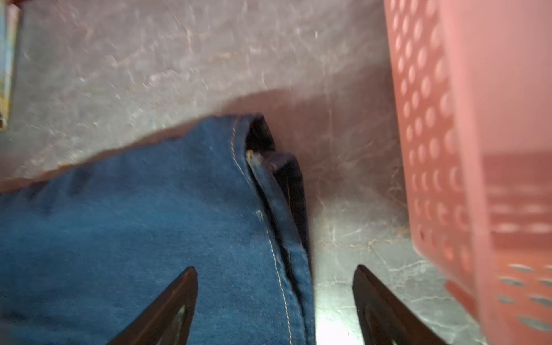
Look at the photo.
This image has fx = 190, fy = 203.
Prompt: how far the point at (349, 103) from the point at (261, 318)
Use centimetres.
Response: Best guess: 17.7 centimetres.

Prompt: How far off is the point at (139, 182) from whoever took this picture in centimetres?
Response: About 16.8 centimetres.

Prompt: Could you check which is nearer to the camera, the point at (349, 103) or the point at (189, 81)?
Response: Looks like the point at (349, 103).

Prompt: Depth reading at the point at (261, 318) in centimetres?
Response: Roughly 15.4 centimetres from the viewpoint.

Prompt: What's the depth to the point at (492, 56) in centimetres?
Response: Looks like 12.8 centimetres.

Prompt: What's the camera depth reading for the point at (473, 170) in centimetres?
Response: Estimated at 6.5 centimetres.

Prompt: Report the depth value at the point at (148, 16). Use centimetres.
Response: Its depth is about 23.4 centimetres.

